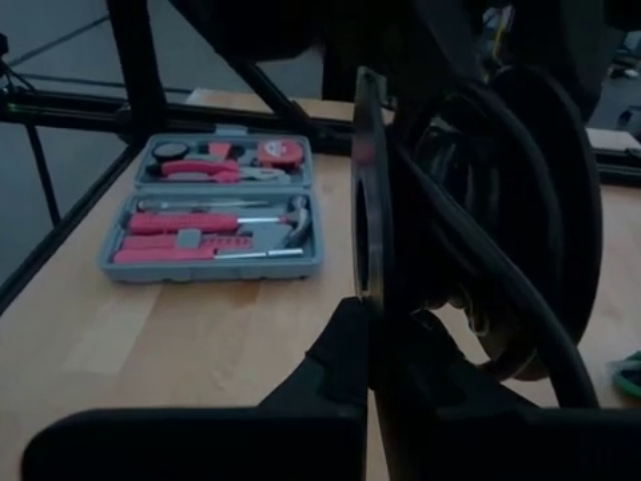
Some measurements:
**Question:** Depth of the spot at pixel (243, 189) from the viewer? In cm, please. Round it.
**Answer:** Depth: 49 cm.

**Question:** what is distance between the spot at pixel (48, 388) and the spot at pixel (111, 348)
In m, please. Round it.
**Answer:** About 0.05 m, straight-line.

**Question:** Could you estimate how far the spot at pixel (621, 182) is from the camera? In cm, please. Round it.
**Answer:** About 59 cm from the camera.

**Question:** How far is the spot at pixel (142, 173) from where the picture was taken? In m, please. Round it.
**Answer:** It's 0.50 m away.

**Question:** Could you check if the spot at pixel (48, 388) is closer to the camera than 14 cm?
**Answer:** No.

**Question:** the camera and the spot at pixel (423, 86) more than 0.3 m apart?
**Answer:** No.

